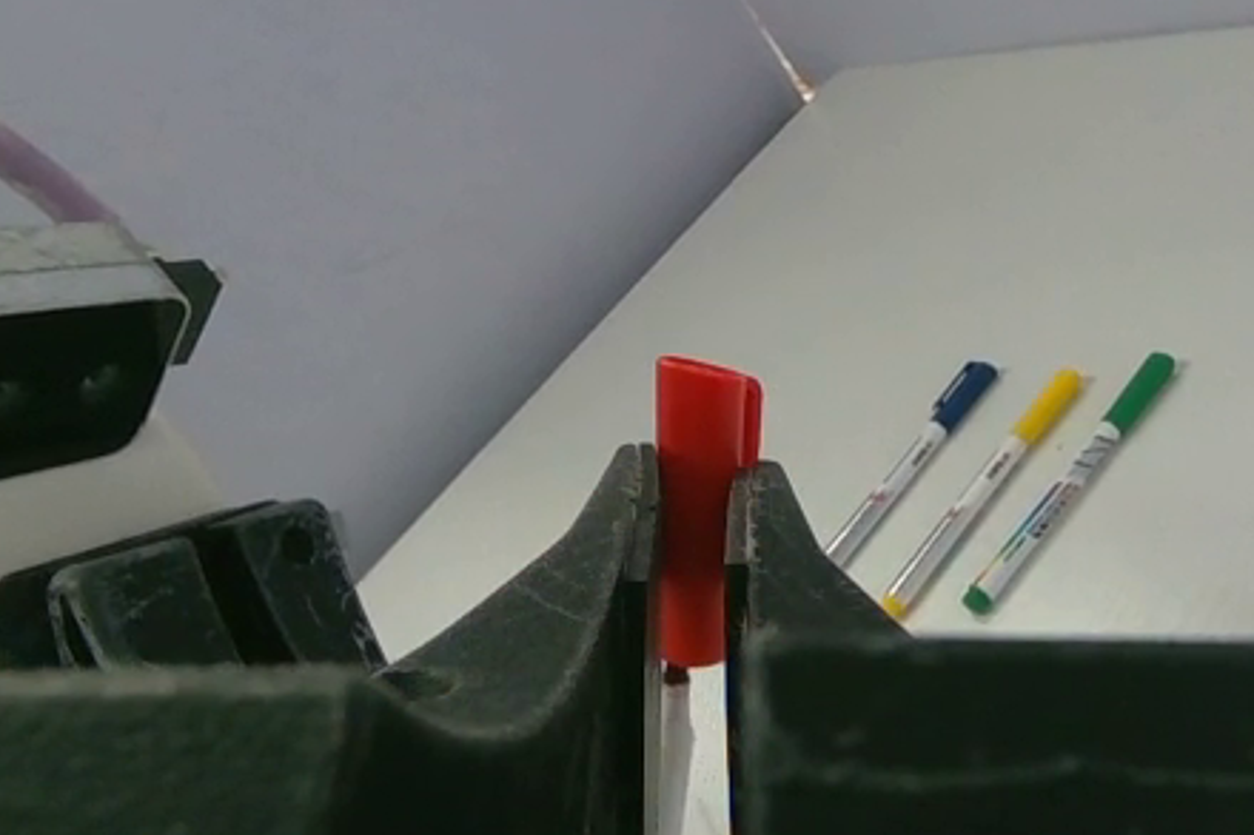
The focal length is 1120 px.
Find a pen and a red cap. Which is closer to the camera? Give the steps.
Pen: at (984, 594), depth ~ 44.8 cm
Red cap: at (708, 403), depth ~ 14.2 cm
Comparison: 14.2 < 44.8
Closer to the camera: red cap
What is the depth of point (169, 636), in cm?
19.3
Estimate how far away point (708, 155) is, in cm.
94.5
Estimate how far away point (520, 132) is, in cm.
84.1
